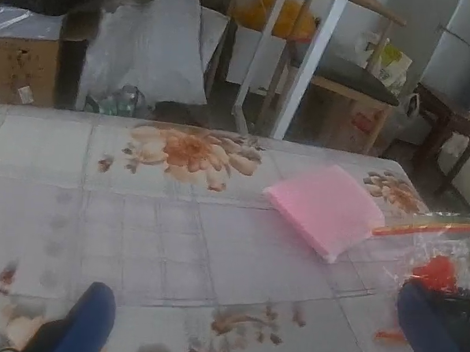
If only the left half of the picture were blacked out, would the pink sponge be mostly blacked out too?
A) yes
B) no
B
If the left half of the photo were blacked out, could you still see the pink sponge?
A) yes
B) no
A
